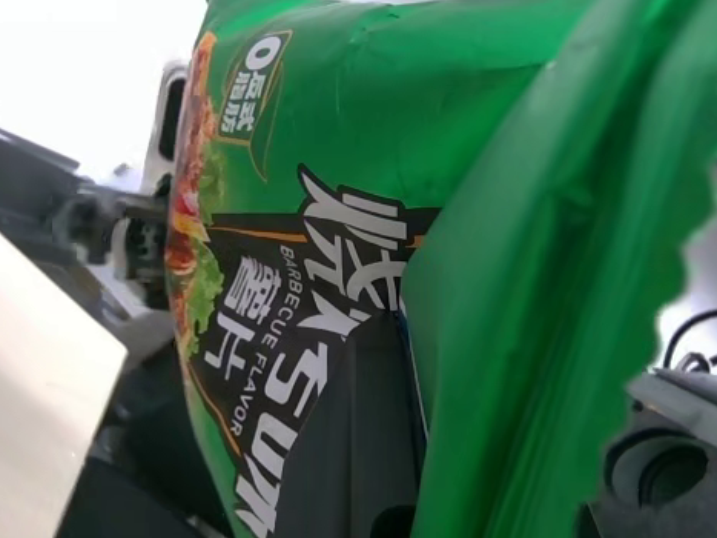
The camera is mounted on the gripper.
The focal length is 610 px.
- What is the distance between the camera and pixel (347, 119) (centimeters)? Roughly is fine. Number only.
= 10
- is the camera less than 100 centimeters away from pixel (8, 418)
Write 1 for yes and 0 for no.
= 1
- Out of pixel (254, 271) and pixel (324, 242), which is closer in?
= pixel (324, 242)
- What is the distance between the camera and the bag seen at (315, 206) (centimeters)? Roughly is fine. Number only.
= 11
- From where this photo was taken, how far away is pixel (713, 428) (centimeters)? Roughly is fine. Number only.
= 24
- Give me the range from the camera to pixel (344, 239). In centimeters, please. Roughly is fine. Number only.
= 10
